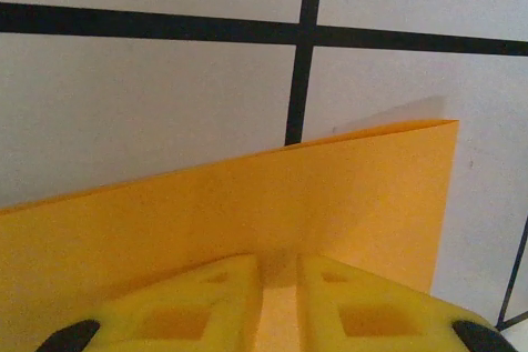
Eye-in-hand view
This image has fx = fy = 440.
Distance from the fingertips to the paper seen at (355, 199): 24 millimetres.
